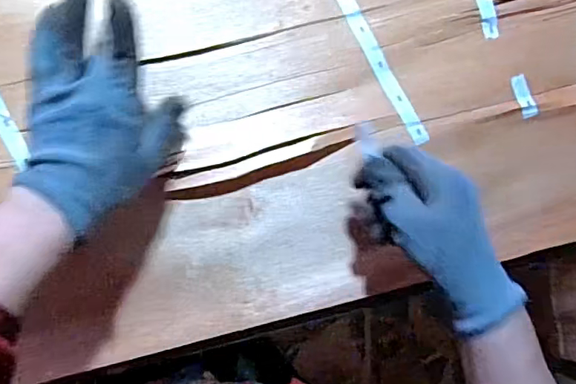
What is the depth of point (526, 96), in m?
0.439
